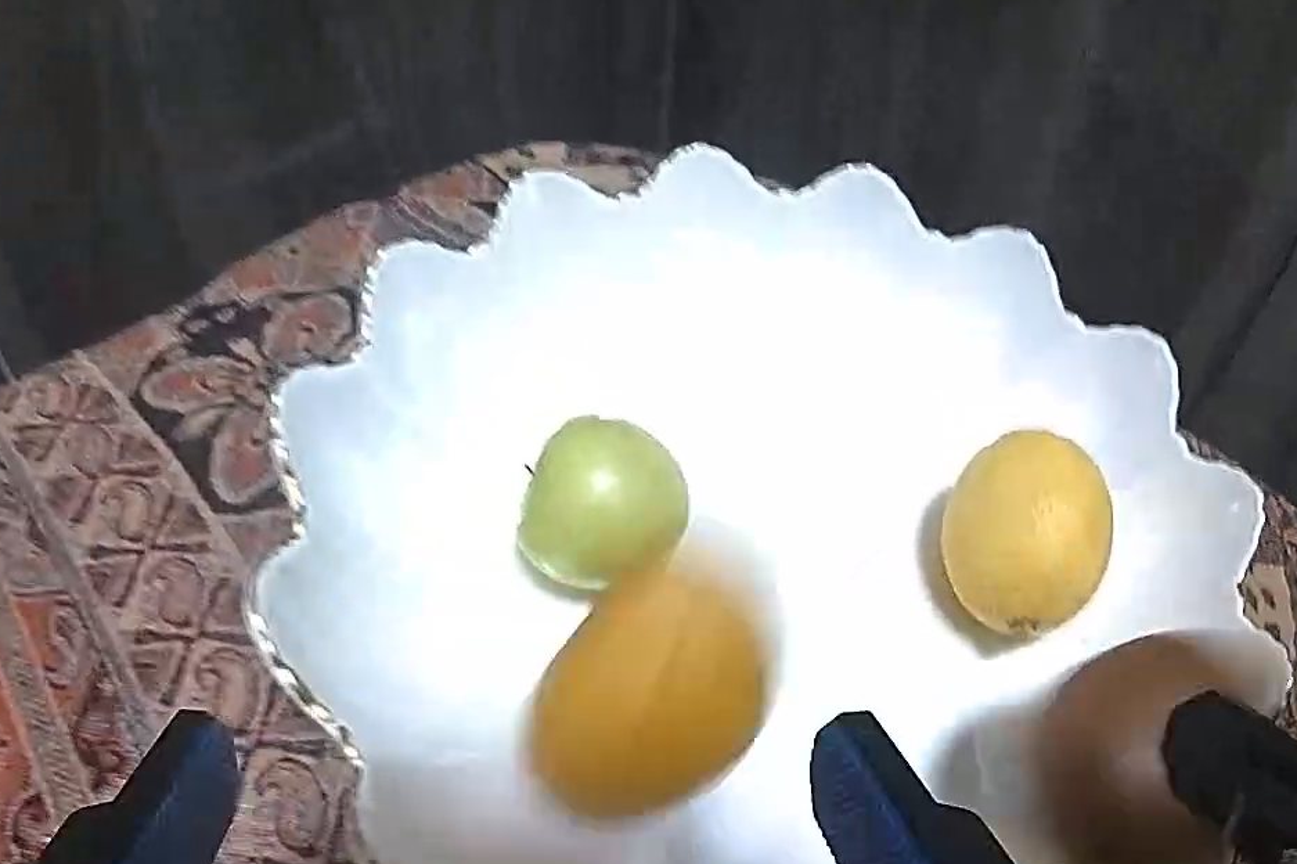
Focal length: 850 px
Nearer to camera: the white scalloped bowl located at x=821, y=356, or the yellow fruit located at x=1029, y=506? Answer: the yellow fruit
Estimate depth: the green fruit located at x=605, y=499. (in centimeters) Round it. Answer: 22 cm
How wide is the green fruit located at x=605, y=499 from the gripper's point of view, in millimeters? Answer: 43 mm
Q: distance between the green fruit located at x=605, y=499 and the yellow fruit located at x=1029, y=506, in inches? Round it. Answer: 5 in
